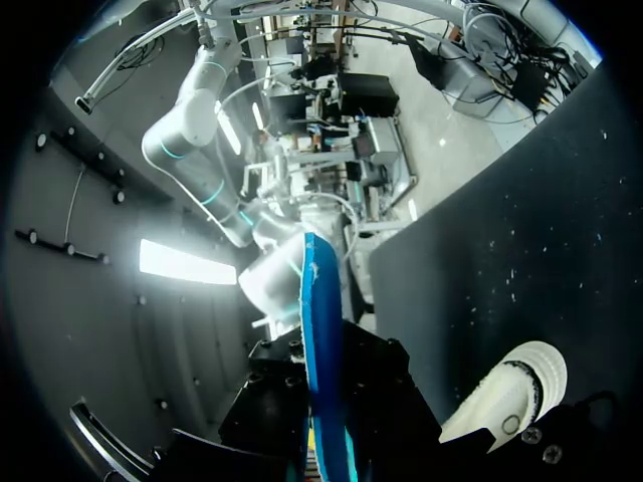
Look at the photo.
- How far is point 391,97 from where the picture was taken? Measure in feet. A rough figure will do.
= 5
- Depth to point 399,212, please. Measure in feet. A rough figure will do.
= 7
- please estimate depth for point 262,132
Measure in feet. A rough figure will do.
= 16
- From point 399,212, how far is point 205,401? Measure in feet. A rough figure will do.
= 14
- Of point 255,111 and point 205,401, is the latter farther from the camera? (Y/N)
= N
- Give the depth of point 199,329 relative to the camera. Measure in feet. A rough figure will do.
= 10
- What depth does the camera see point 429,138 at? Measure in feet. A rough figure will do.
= 4
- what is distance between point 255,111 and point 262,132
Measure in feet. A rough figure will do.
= 2
